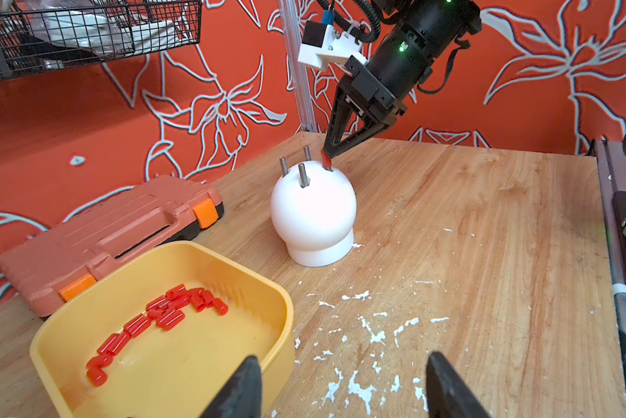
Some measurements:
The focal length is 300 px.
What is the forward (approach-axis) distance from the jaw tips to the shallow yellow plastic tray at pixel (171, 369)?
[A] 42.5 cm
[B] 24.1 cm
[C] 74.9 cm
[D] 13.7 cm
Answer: D
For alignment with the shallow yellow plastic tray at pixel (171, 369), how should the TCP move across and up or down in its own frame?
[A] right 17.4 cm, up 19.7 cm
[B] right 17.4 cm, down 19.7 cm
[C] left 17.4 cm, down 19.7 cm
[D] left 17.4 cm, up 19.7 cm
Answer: C
